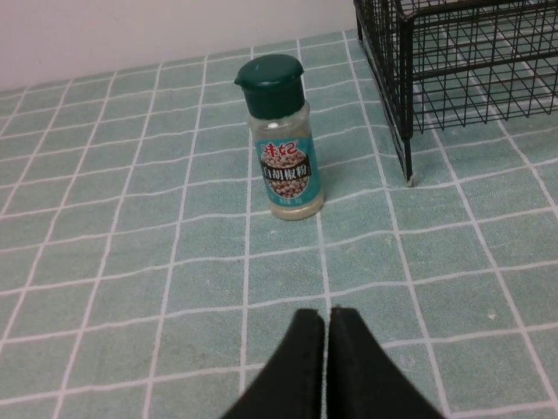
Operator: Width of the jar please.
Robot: 3.4 cm
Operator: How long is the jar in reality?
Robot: 10.4 cm
